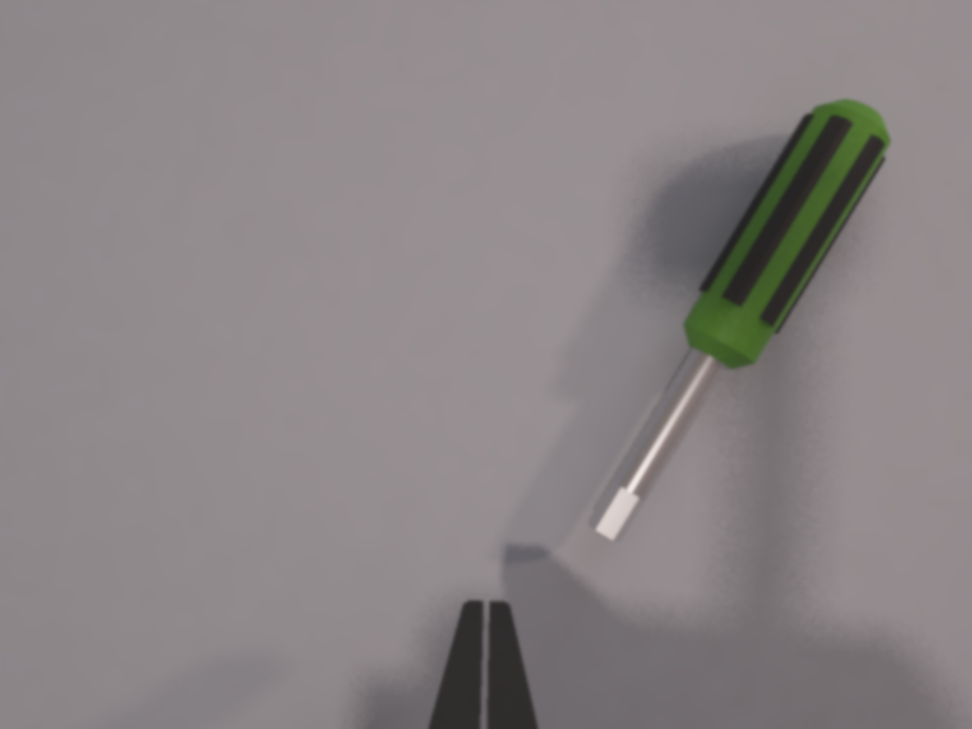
Please estimate the fingertips' distance from the point at [406, 483]. Measure in centimeters. Just the number. Answer: 3.7
left/right + up/down from the tool axis to the screwdriver at [755, 283]
Measure in centimeters. Answer: right by 4.7, then up by 5.1
The gripper needs to line up with the point at [939, 321]; what side-to-side move does that take, in centimeters? Answer: right by 8.6
how should u move the fingers to reach the point at [192, 460] (side, height, depth)
Measure in centimeters. Answer: left by 6.6, then up by 0.4, then forward by 4.0
